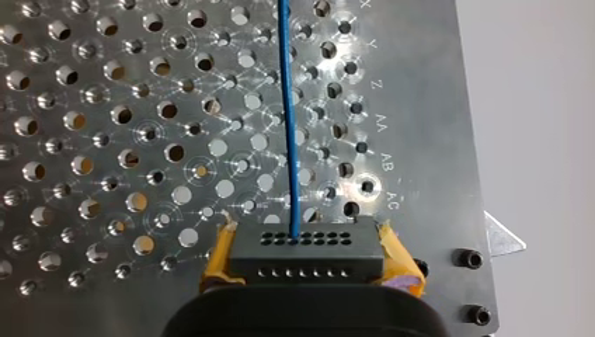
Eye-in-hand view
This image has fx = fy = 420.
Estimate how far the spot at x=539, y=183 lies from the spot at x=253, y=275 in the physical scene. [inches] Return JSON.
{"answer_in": 8}
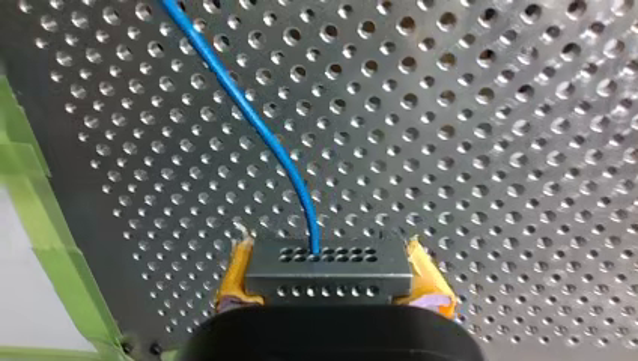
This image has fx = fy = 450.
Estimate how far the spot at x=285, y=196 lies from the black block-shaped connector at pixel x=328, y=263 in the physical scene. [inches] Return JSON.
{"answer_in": 8}
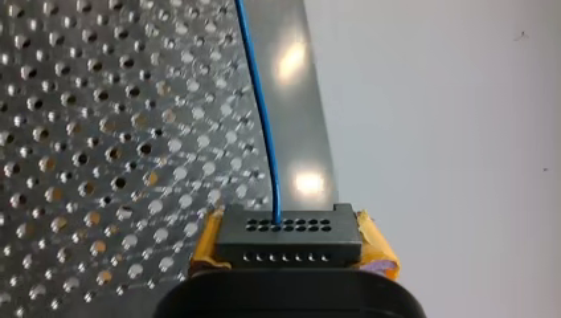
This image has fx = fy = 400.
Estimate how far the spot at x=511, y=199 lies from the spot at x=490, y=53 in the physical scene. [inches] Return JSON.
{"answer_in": 5}
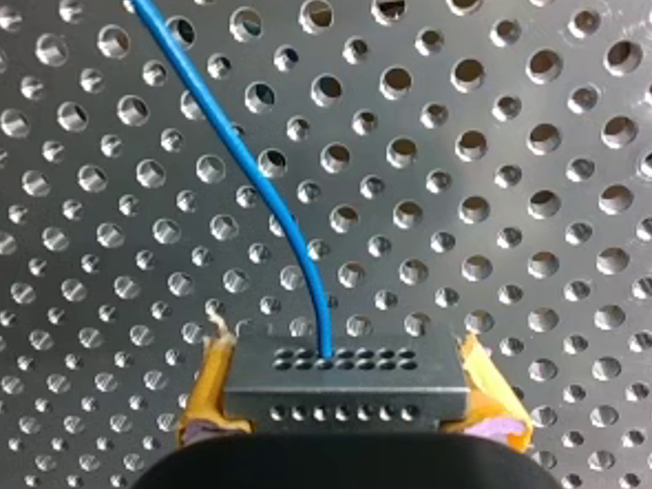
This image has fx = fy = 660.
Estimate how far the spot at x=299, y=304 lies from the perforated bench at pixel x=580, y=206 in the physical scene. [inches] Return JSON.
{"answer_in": 4}
